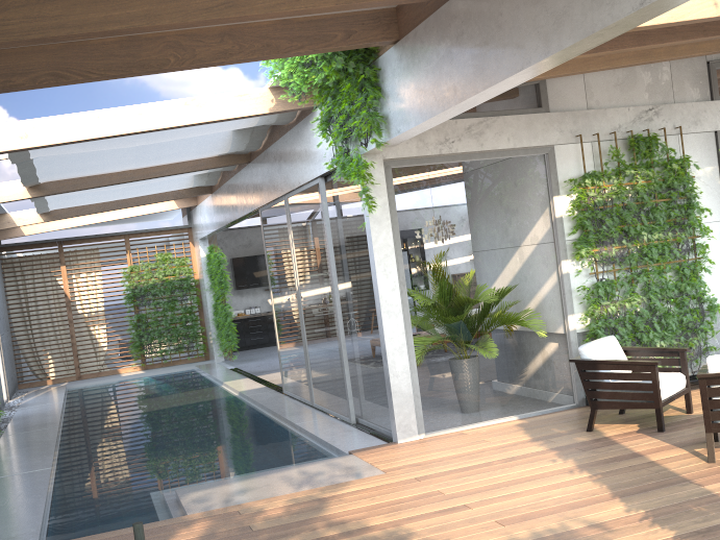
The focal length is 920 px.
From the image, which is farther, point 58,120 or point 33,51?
point 58,120

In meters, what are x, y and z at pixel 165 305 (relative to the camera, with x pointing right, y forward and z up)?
(-4.37, 21.13, -0.81)

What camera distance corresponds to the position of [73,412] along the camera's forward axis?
15.4 m

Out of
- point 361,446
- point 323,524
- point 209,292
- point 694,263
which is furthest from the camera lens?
point 209,292

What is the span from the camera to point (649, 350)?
8312 millimetres

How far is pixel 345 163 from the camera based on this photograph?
28.1 feet

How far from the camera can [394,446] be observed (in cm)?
849

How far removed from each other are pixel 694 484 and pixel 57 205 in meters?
12.9

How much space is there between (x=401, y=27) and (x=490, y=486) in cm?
356

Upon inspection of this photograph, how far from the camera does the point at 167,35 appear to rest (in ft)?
22.3

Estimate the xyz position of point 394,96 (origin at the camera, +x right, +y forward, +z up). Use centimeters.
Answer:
(28, 752, 141)

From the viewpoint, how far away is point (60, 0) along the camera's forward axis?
5.48m

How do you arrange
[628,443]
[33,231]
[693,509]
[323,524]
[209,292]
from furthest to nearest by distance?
[209,292] > [33,231] > [628,443] > [323,524] > [693,509]

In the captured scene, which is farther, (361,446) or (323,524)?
(361,446)

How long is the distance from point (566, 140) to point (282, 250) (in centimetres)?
461

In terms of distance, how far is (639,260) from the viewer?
30.4 feet

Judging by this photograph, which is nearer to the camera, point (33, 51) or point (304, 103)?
point (33, 51)

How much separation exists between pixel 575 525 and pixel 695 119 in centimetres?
577

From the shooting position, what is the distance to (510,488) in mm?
6445

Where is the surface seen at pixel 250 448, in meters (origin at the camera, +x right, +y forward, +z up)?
(-1.16, 9.89, -1.90)

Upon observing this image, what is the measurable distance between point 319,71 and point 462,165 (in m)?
1.73

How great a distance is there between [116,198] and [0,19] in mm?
11429

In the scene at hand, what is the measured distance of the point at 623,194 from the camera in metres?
9.14
